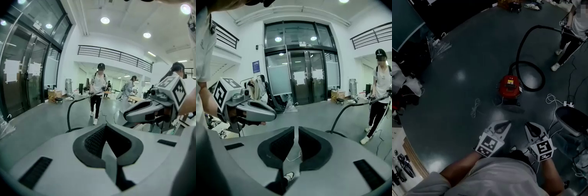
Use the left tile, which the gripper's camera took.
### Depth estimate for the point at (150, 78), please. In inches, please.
Roughly 154.5 in

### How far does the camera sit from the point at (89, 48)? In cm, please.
Roughly 356.9 cm

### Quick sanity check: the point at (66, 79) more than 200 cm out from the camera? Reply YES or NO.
YES

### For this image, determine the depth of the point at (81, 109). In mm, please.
Roughly 2282 mm

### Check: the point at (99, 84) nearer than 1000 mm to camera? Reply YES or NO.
NO

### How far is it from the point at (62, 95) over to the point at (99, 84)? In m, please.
Roughly 2.784 m

